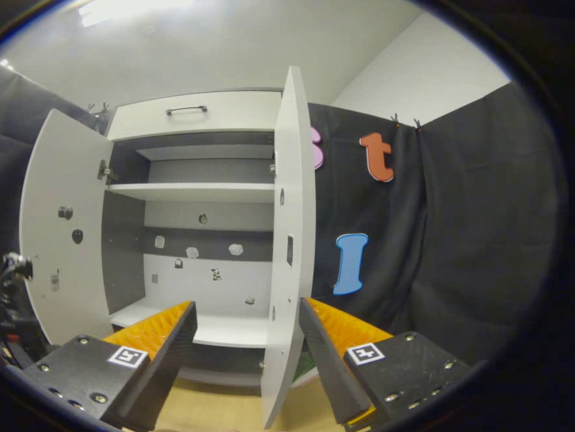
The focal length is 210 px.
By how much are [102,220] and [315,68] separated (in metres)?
2.083

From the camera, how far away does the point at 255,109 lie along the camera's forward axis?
0.484m

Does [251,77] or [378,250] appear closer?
[378,250]

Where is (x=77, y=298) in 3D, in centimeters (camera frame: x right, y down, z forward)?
(-46.6, 22.6, 26.0)

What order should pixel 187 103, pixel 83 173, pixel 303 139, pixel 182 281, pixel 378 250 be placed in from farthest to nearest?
pixel 378 250 > pixel 182 281 > pixel 187 103 > pixel 83 173 > pixel 303 139

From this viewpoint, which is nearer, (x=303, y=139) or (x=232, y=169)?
(x=303, y=139)

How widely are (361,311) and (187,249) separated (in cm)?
85.2

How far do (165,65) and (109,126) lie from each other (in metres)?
1.419

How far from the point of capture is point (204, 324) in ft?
1.835

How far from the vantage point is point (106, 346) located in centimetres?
5.1

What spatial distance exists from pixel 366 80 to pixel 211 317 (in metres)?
2.186

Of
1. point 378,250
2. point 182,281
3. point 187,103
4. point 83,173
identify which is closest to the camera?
point 83,173

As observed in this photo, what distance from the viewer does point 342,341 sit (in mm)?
94

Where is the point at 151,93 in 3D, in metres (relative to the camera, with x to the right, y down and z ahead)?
(-1.275, -1.430, 1.434)

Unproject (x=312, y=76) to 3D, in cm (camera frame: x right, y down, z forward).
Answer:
(32.3, -152.1, 163.4)

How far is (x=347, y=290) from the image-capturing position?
2.860 ft

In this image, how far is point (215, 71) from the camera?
1381mm

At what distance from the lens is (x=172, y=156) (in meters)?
0.648

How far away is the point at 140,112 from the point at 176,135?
17.6 cm

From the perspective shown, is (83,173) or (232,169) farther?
(232,169)

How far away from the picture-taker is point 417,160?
90.8cm

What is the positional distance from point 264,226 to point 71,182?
2.108 ft

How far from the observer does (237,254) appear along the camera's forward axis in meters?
0.745
